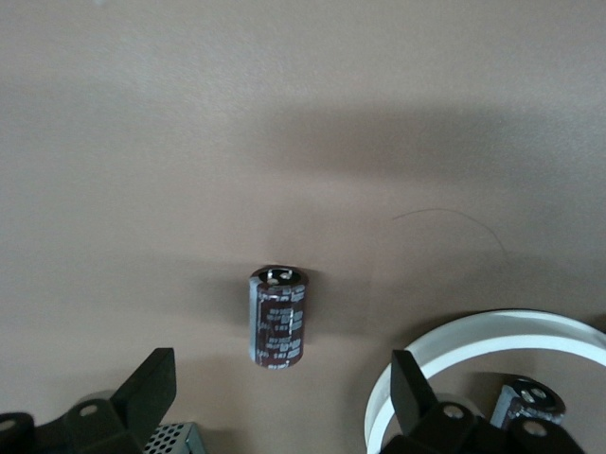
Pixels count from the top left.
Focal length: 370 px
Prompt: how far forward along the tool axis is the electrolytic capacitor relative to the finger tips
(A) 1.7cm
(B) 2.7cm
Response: (A)

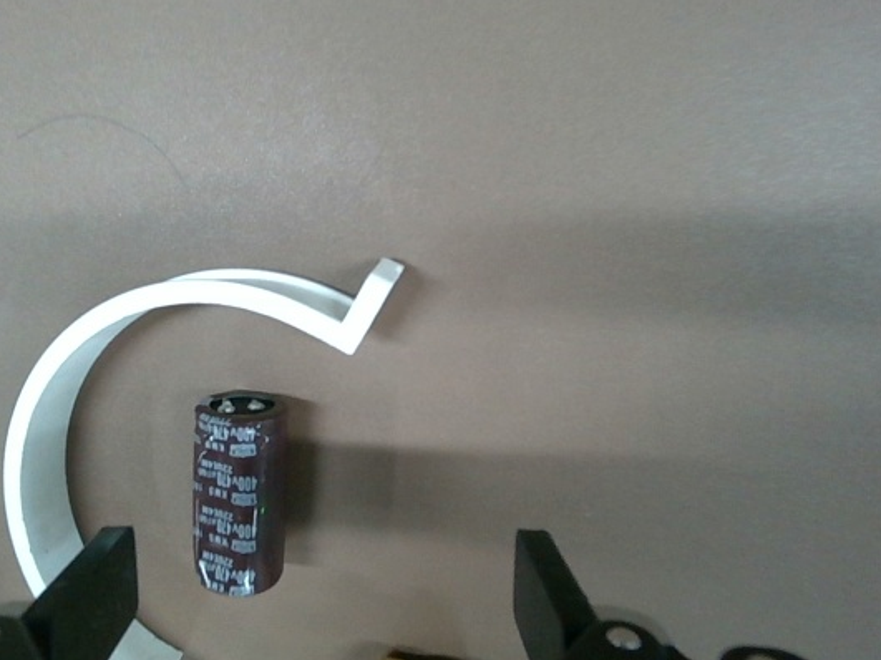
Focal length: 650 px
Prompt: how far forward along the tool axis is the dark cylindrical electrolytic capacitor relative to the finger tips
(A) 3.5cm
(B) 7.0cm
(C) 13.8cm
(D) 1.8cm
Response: (A)

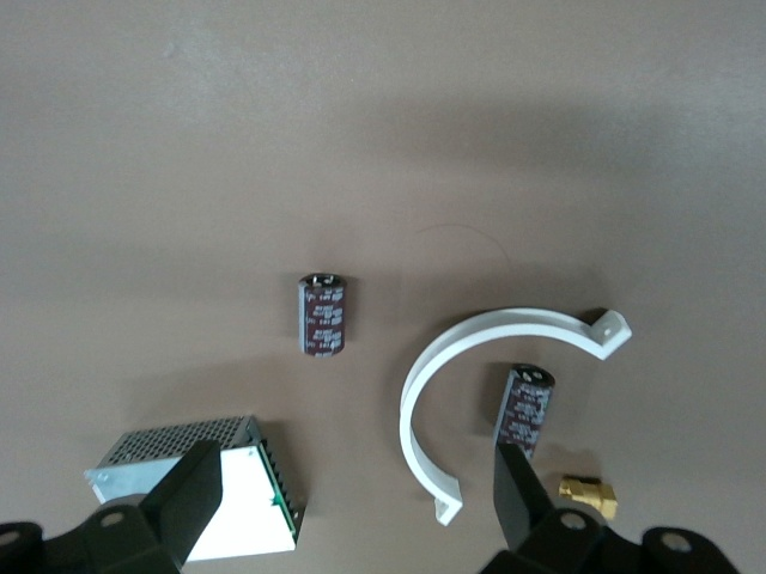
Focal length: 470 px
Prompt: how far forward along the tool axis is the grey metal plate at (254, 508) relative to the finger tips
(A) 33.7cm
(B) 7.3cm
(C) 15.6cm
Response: (C)

